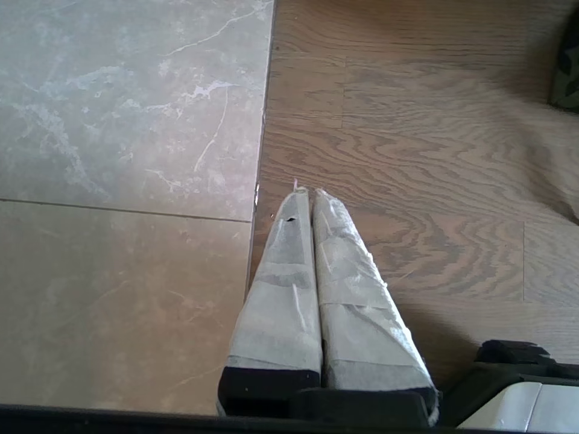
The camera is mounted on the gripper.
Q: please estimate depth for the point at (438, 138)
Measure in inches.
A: 26.3 inches
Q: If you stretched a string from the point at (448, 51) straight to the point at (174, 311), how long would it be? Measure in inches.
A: 24.8 inches
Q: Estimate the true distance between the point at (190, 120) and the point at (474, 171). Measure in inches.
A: 18.8 inches
